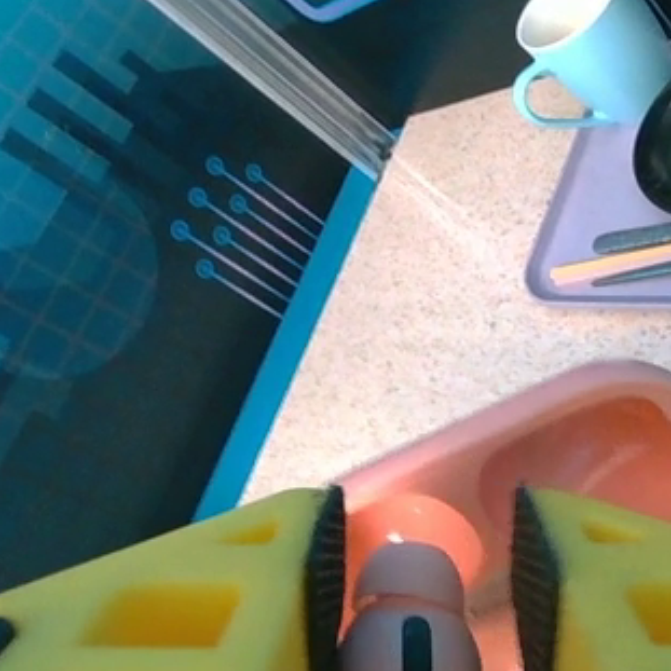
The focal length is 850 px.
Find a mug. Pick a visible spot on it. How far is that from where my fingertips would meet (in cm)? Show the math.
Where the fingertips would meet: pixel (427, 531), depth ≈ 9.3 cm
Mug: pixel (592, 35), depth ≈ 55.2 cm
Ahead = object depth − fingertip depth = 55.2 − 9.3 = 45.9 cm
Right of the fingertips ≈ 11.4 cm
Down from the fingertips ≈ -15.4 cm
Distance = √(ahead² + right² + down²) = √(45.9² + 11.4² + (-15.4)²) = 49.7 cm
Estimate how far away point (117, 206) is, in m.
0.74
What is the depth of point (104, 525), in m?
0.70
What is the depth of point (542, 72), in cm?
58.3
